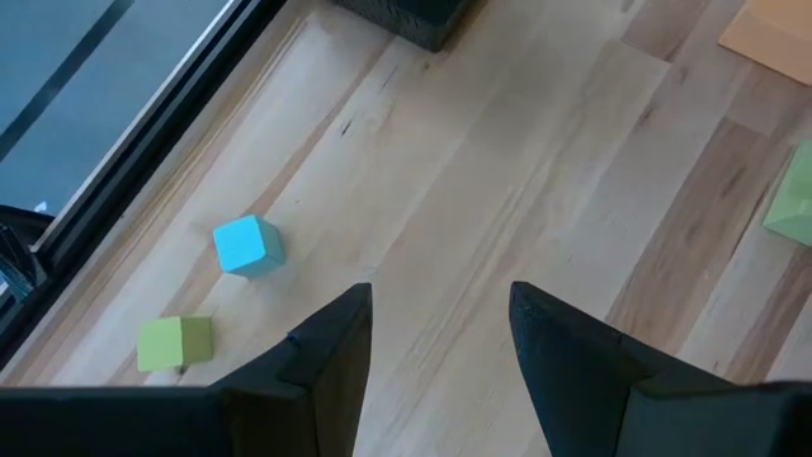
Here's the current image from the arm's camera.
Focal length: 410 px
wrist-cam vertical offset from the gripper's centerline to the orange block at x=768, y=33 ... up 8.5 cm
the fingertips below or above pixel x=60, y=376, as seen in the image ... above
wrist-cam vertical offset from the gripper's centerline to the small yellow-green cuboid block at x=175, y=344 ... down 9.2 cm
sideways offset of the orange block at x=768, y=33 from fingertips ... right 21.1 cm
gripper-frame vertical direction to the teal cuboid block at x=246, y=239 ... down
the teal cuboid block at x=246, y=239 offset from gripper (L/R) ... left 11.1 cm
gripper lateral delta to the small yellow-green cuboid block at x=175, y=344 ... left 15.1 cm
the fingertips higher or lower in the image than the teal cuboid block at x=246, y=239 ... lower
